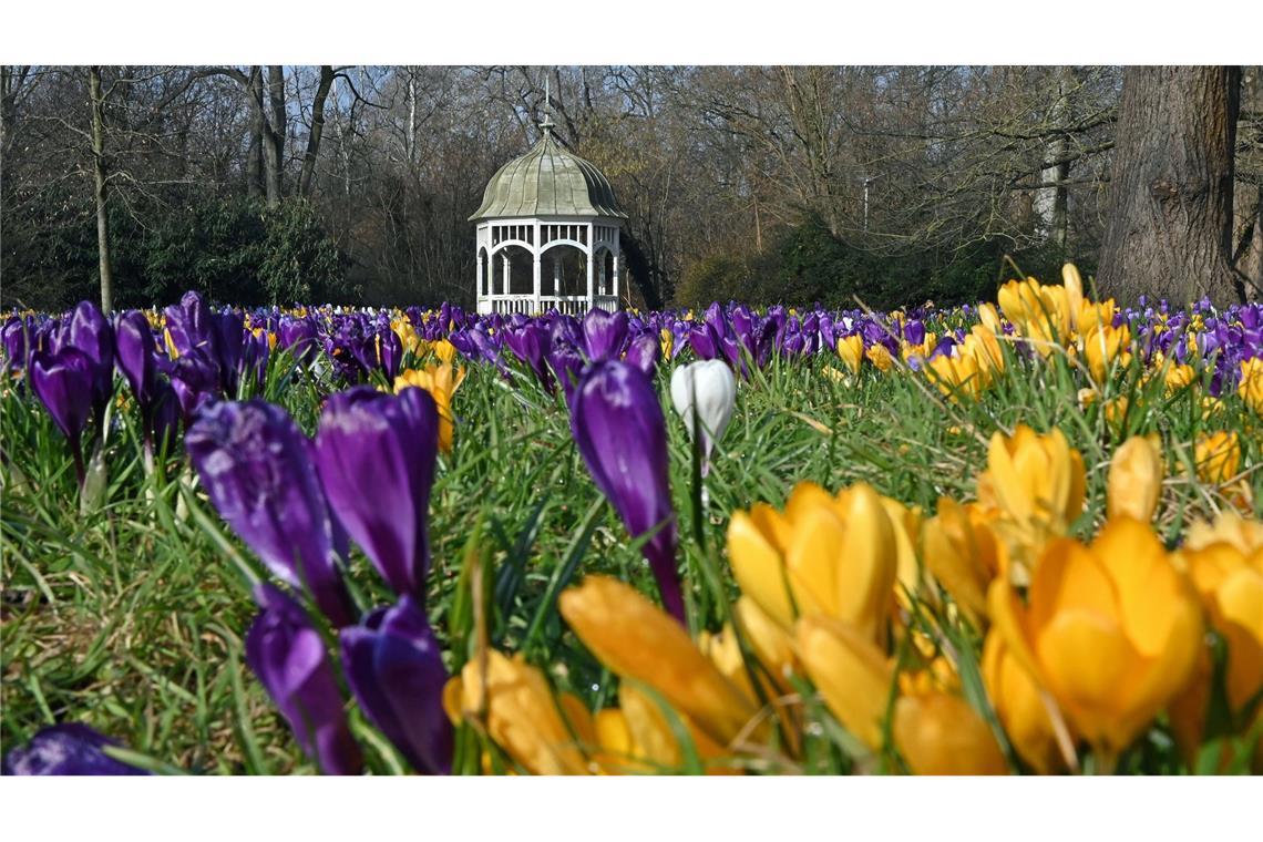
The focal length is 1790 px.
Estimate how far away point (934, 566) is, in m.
0.477
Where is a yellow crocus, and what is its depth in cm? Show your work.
Pixel: (1106, 632)
Endpoints: (1085, 545), (1128, 742)
Span in the image = √((1128 − 1085)² + (742 − 545)²) = 202 px
True span ≈ 5.2 cm
Distance from the camera = focal length × true span ÷ span in the image = 1790 × 5.2 ÷ 202 = 46.1 cm
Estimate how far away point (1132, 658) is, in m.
0.459
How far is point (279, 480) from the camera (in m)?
0.485
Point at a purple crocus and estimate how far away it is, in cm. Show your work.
Pixel: (630, 461)
Endpoints: (597, 362), (681, 620)
Span in the image = √((681 − 597)² + (620 − 362)²) = 271 px
True span ≈ 7.4 cm
Distance from the camera = focal length × true span ÷ span in the image = 1790 × 7.4 ÷ 271 = 48.9 cm
